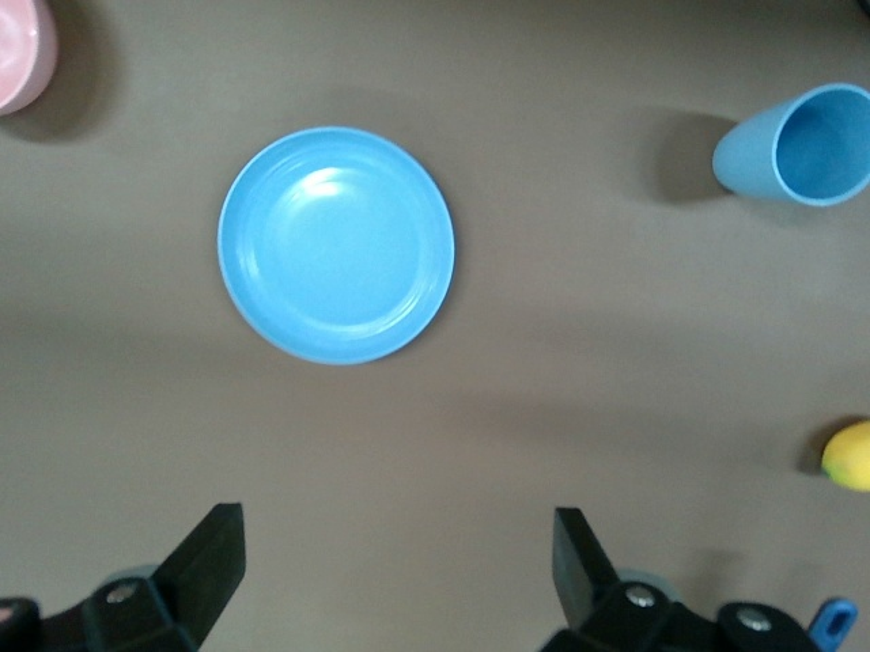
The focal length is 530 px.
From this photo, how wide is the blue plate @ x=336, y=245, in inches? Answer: 7.9 inches
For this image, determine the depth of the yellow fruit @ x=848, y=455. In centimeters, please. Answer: 48.1 centimeters
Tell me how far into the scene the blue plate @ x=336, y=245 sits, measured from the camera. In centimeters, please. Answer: 46.3 centimeters
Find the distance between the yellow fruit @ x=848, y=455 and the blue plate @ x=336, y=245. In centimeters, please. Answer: 50.7 centimeters
